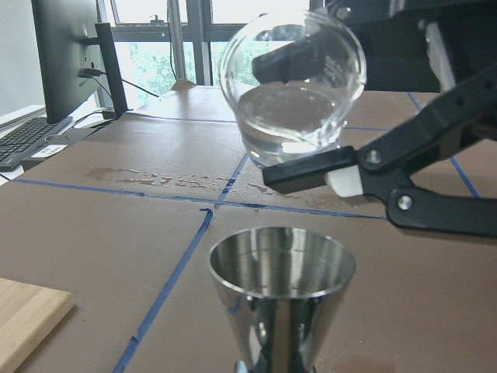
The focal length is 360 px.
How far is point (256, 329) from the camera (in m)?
0.174
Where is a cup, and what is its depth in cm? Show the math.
Location: (290, 102)
Endpoints: (226, 100), (365, 65)
Size in the image = √((365 - 226)² + (100 - 65)²) = 143 px
Actual size ≈ 5.2 cm
Depth = focal length · actual size / size in the image = 360 · 5.2 / 143 = 13.1 cm
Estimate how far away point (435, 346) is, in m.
0.332
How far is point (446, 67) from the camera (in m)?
0.129
